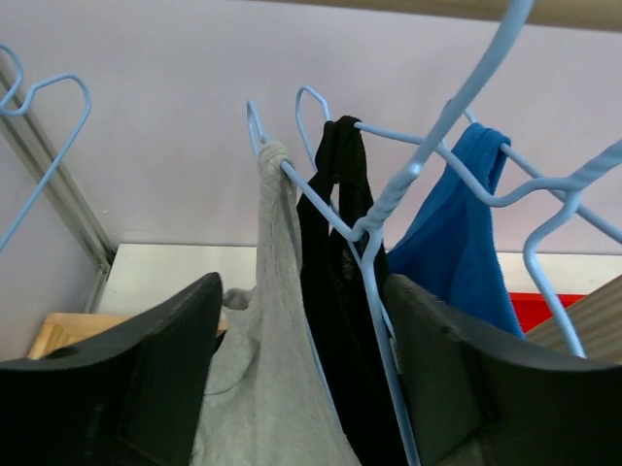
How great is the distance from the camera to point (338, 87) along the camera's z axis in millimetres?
440

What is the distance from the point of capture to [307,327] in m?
0.221

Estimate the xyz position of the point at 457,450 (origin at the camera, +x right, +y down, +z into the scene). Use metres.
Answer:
(0.031, 0.046, 0.080)

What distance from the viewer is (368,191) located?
242 mm

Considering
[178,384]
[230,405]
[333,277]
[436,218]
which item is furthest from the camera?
[230,405]

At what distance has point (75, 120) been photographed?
1.532 ft

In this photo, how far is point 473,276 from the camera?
9.57 inches

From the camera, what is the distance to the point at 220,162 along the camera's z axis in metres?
0.530

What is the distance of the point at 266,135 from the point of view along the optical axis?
19.38 inches

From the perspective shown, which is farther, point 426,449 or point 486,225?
point 486,225

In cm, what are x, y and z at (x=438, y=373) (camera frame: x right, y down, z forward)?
(3.0, 3.3, 9.0)

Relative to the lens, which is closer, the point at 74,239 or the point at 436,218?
the point at 436,218

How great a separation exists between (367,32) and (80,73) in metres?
0.318

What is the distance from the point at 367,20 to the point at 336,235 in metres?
0.246

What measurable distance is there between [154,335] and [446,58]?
436mm

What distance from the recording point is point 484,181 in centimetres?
24.0

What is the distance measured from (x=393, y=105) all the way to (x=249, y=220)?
30.1cm
